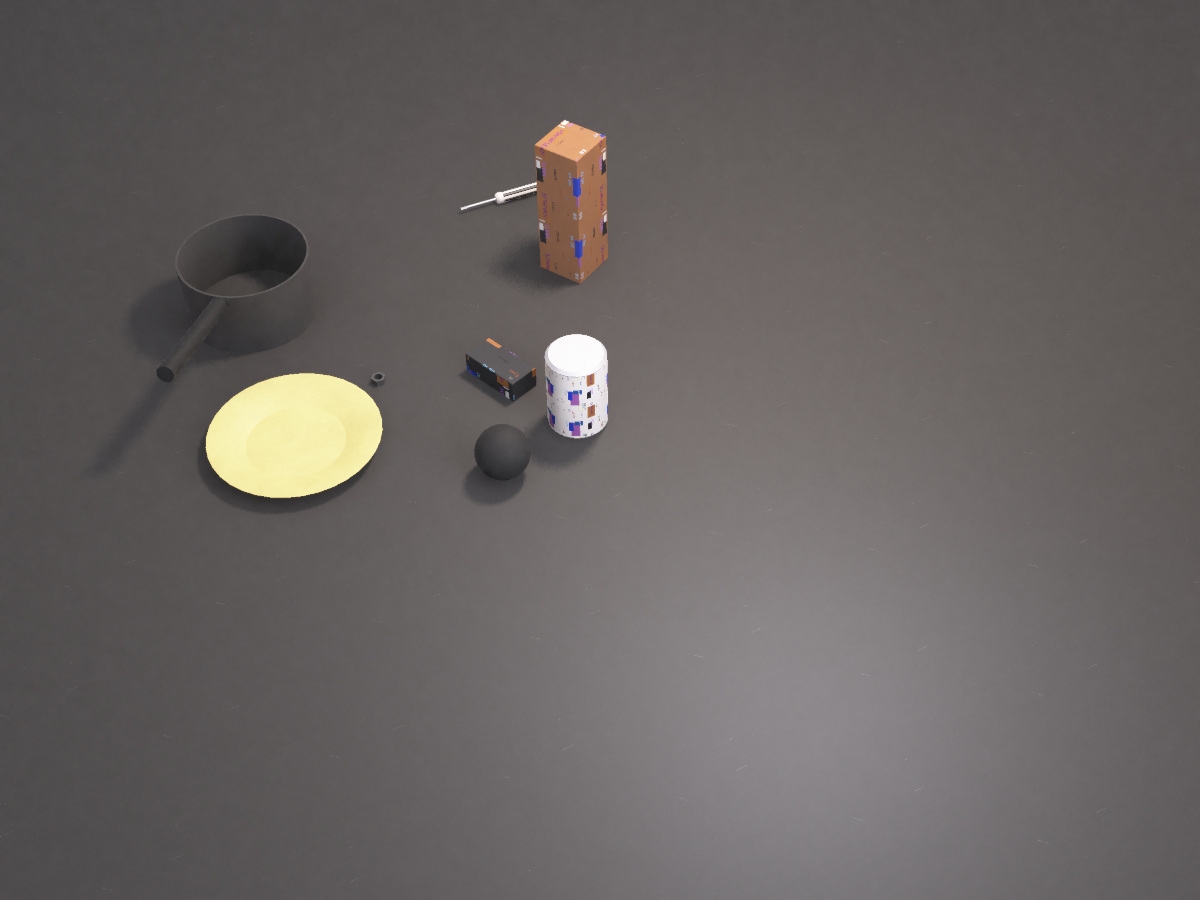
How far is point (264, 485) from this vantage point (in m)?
1.961

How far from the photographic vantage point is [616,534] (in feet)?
6.285

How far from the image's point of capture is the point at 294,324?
2146 millimetres

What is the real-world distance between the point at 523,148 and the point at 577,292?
1.108ft

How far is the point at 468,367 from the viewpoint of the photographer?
2104 mm

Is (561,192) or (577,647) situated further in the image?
(561,192)

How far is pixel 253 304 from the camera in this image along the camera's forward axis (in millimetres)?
2086

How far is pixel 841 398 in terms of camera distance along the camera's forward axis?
206.8 centimetres

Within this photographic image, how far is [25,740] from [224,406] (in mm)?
496

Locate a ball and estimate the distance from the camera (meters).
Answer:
(502, 452), 1.931 meters

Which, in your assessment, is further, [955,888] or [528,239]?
[528,239]

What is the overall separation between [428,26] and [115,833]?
1497mm

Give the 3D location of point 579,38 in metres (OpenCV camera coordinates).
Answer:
(-0.033, -0.655, 2.654)

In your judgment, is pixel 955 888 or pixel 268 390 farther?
pixel 268 390

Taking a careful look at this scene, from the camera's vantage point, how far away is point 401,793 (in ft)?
5.502

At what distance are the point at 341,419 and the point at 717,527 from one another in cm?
48.7

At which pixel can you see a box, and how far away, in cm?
(501, 369), 206.9 cm

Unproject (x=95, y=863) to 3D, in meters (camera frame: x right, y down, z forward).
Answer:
(-0.492, 0.403, 1.627)

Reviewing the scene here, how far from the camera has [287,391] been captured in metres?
2.074
